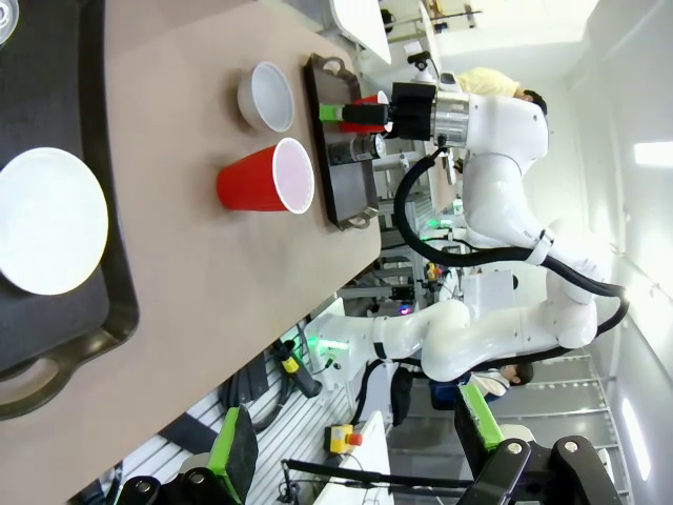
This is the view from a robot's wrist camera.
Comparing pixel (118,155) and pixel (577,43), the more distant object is pixel (577,43).
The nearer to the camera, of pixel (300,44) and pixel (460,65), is pixel (300,44).
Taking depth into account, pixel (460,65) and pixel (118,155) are 4.3 metres apart.
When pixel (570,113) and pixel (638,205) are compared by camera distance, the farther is pixel (570,113).
